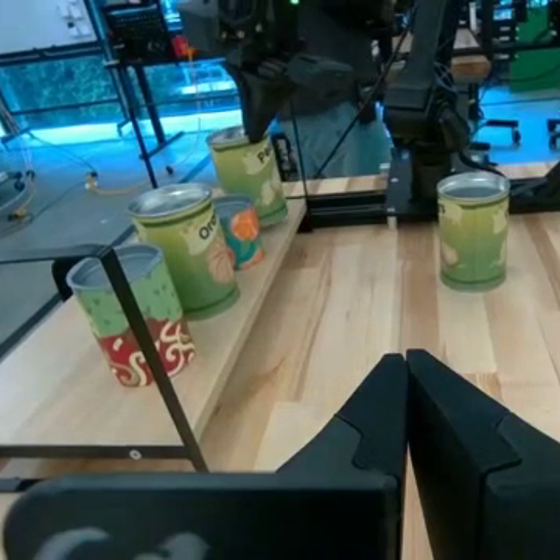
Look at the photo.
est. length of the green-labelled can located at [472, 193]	11 centimetres.
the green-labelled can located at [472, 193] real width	6 centimetres.
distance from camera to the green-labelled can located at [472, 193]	47 centimetres.
